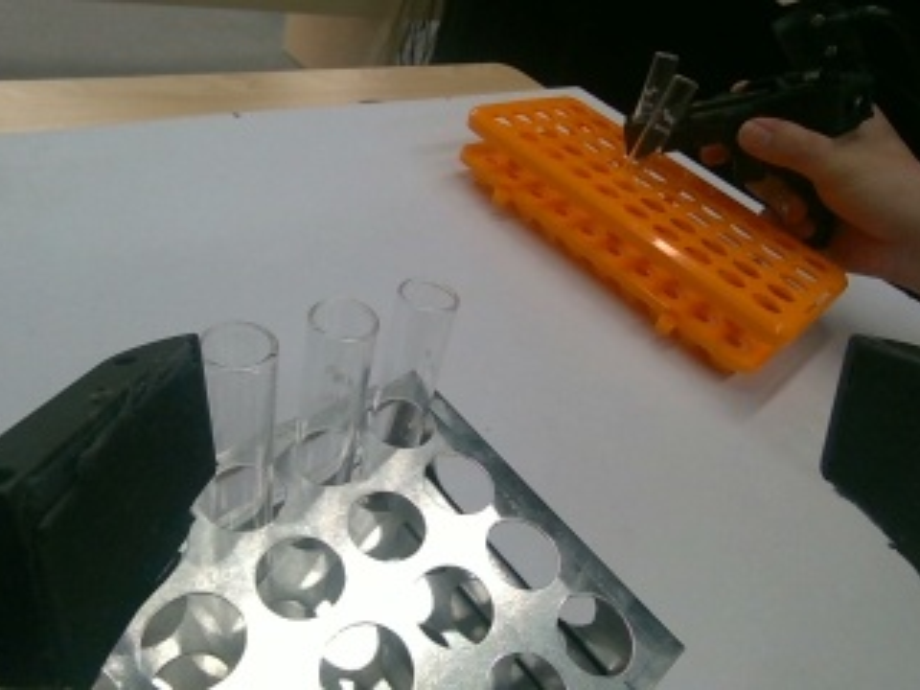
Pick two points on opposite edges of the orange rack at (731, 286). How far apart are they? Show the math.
Physical span ≈ 23.8 cm
Edge pixels: (470, 119), (801, 333)
Span in pixels = √((801 - 470)² + (333 - 119)²) = 394 px
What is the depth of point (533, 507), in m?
0.16
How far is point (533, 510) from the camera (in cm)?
16.1
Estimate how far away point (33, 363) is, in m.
0.24
